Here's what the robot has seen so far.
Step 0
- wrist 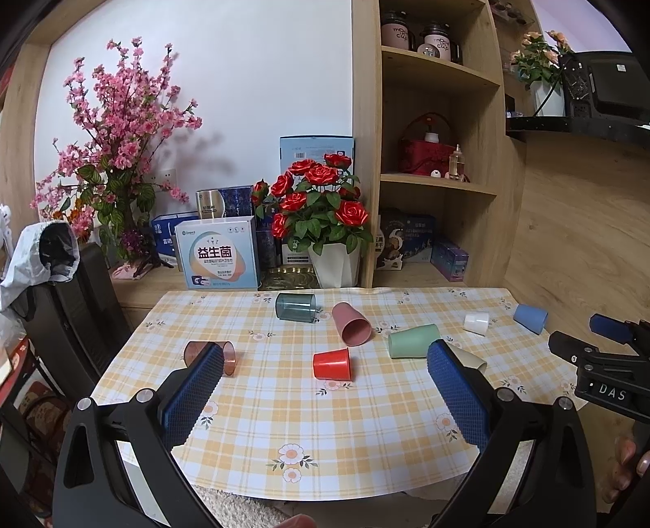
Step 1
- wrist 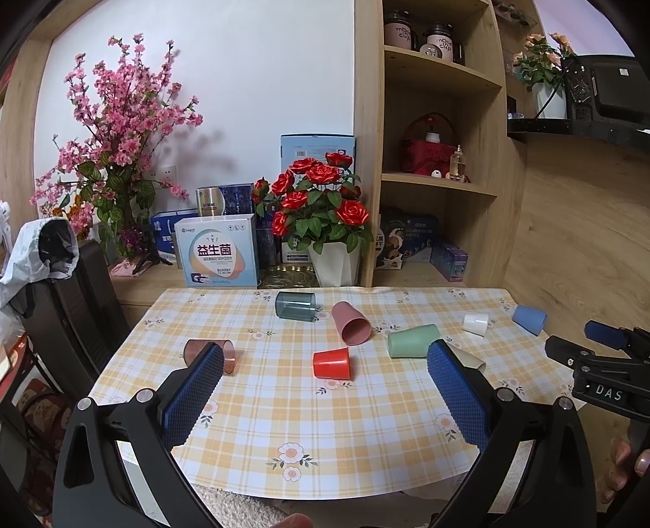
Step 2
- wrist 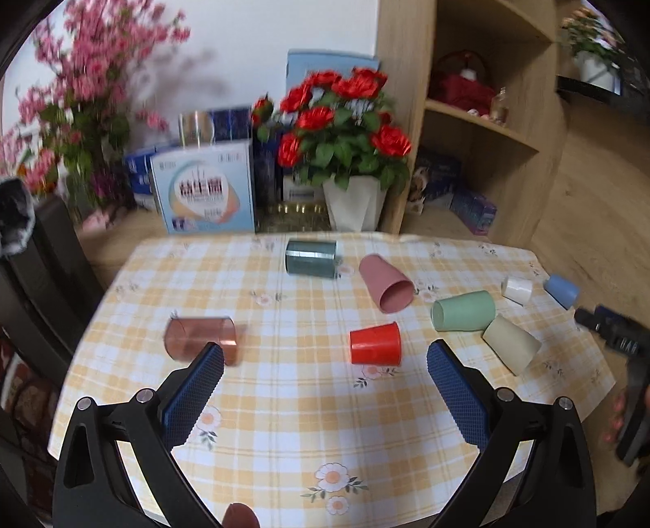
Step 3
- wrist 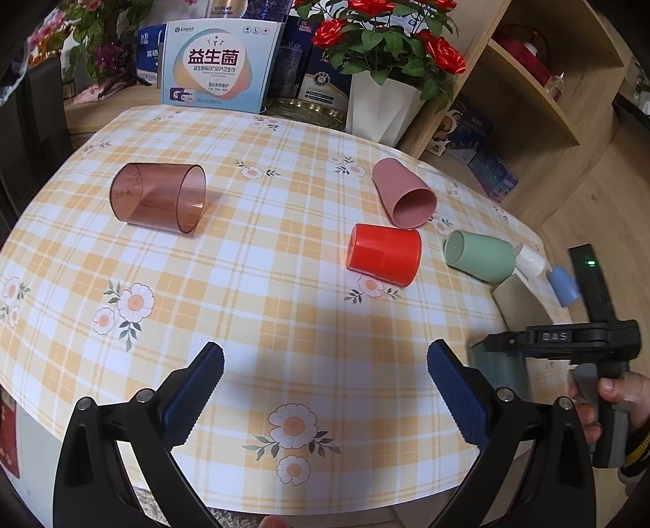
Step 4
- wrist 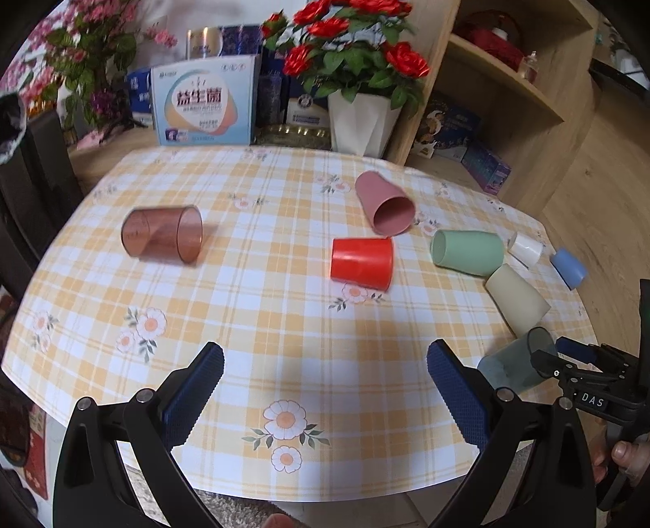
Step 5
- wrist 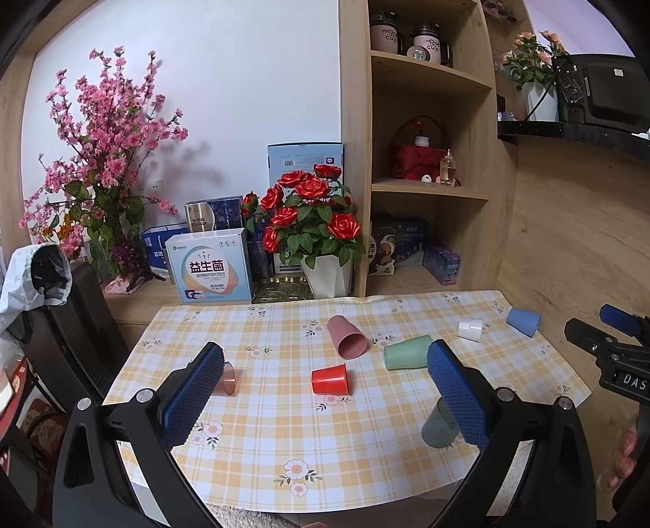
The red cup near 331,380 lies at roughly 43.4 centimeters from the camera.
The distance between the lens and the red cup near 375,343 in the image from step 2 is 31.7 centimeters.
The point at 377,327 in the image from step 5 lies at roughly 65.6 centimeters from the camera.
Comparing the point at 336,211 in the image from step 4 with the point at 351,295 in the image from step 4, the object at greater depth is the point at 336,211 in the image from step 4.
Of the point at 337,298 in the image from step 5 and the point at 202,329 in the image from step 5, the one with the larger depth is the point at 337,298 in the image from step 5.
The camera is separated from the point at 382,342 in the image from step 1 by 55.8 centimeters.
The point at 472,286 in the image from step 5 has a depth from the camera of 80.2 centimeters.
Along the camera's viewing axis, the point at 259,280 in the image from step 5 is 95.4 centimeters out.
